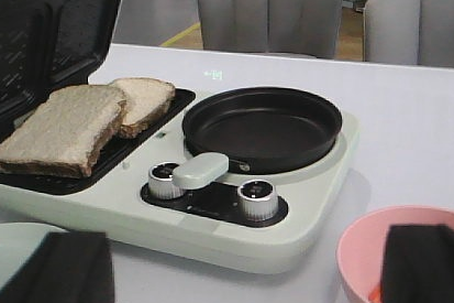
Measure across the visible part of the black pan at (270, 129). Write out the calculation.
Real size ≈ 15.5 cm
Edge pixels: (184, 130), (339, 130)
Size in pixels = 339 - 184 = 155 px
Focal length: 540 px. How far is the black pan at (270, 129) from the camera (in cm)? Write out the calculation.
Depth = focal length · real size / size in pixels = 540 · 15.5 / 155 = 54.0 cm
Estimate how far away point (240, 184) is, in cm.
47.7
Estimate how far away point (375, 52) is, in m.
1.25
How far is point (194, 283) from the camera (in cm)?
45.4
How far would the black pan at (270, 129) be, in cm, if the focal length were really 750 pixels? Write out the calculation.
Depth = focal length · real size / size in pixels = 750 · 15.5 / 155 = 75.0 cm
